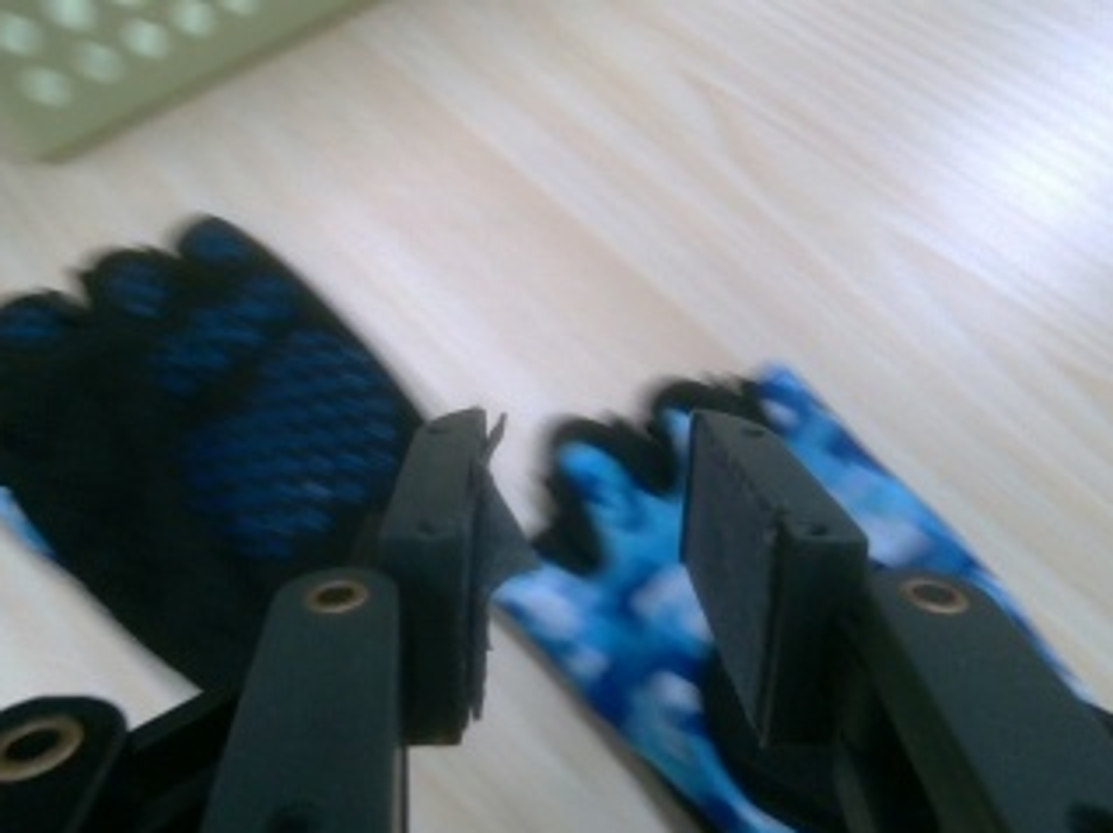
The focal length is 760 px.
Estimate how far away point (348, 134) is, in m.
0.229
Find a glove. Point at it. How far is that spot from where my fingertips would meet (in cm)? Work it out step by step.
Where the fingertips would meet: at (576, 464), depth ≈ 11.2 cm
Glove: at (187, 421), depth ≈ 16.9 cm
Ahead = object depth - fingertip depth = 16.9 - 11.2 = 5.7 cm
Right of the fingertips ≈ -8.2 cm
Down from the fingertips ≈ -0.6 cm
Total distance = sqrt(ahead^2 + right^2 + down^2) = sqrt(5.7^2 + (-8.2)^2 + (-0.6)^2) = 10.0 cm
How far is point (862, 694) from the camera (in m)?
0.067
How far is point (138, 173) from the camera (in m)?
0.220
